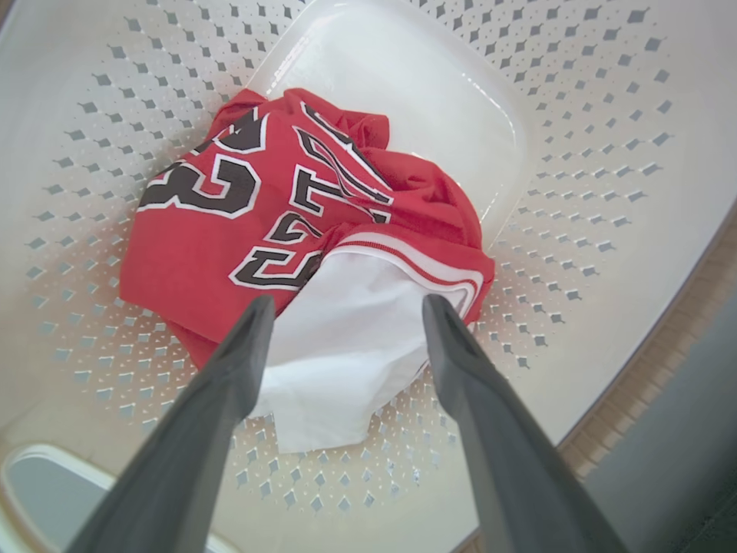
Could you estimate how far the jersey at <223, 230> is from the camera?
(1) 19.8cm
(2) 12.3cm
1
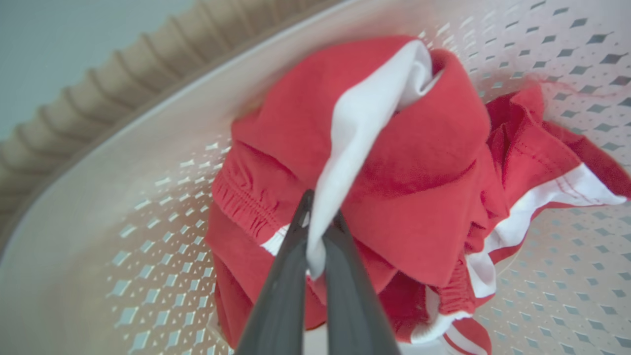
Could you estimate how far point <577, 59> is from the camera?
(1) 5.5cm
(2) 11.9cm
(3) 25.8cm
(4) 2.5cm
2
